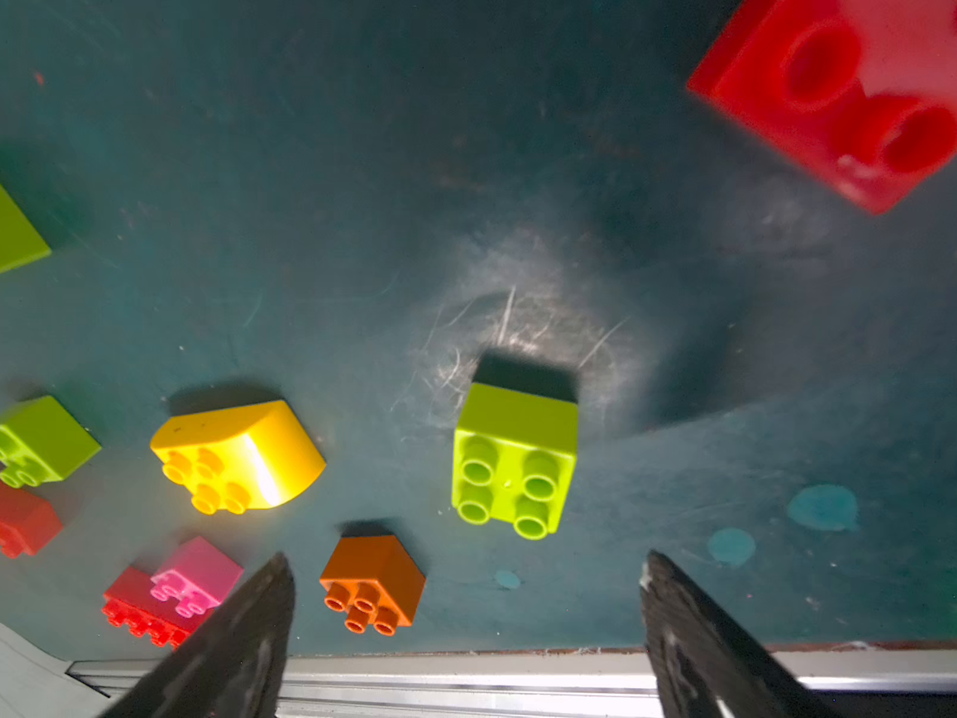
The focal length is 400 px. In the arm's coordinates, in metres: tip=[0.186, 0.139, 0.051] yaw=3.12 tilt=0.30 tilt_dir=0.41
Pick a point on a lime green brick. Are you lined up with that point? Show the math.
Lime green brick: at (514, 447)
Where the gripper would land: (479, 505)
Error right in the picture: about 0.008 m
Error up in the picture: about 0.020 m
Picture right, in the arm's axes = (cos(yaw), sin(yaw)) = (cos(3.12), sin(3.12)) = (-1.000, 0.022)
Picture up, in the arm's axes = (-sin(yaw), cos(yaw)) = (-0.022, -1.000)
Move = error right * picture right + error up * picture up = 0.008 * (-1.000, 0.022) + 0.020 * (-0.022, -1.000) = (-0.008, -0.020) m
Target = tip + move = (0.186, 0.139) + (-0.008, -0.020) = (0.178, 0.119) m
Distance to move = sqrt((-0.008)^2 + (-0.020)^2) = 0.022 m
Lined up (within 0.02 m)? 0.022 >= 0.02, so no
